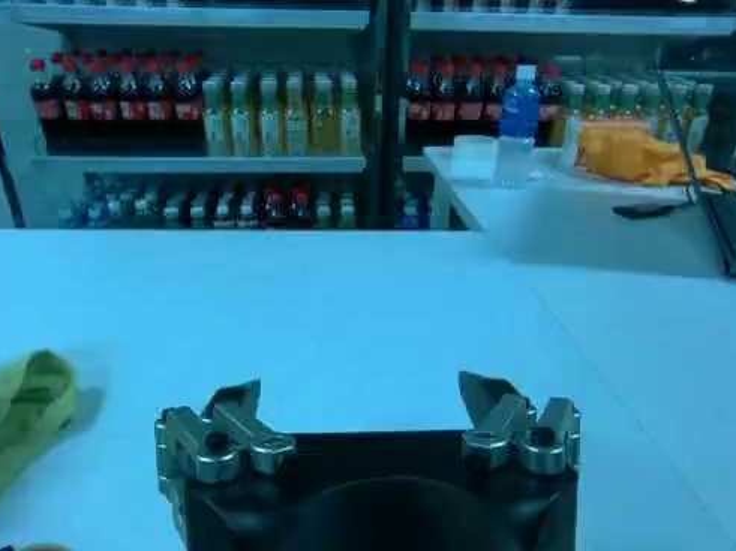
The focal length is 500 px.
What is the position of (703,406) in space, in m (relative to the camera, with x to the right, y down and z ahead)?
(0.306, 0.119, 0.456)

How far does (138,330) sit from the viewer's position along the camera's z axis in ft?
1.85

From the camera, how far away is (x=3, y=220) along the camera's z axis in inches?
75.64

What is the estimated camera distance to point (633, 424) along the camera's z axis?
0.43 metres

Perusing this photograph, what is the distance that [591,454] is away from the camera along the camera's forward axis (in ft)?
1.29

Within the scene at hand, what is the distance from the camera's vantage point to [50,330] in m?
0.56

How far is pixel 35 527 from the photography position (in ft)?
1.02

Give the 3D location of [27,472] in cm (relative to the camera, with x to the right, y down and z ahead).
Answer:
(-24.6, 14.2, 34.5)

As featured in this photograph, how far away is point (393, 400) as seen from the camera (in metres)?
0.45

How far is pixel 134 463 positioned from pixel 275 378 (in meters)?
0.15

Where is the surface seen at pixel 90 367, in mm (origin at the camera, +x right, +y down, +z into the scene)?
(-281, 93, 489)

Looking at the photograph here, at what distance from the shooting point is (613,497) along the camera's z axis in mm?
355

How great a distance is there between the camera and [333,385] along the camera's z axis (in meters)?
0.47

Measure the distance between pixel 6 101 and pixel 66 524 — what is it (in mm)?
2014
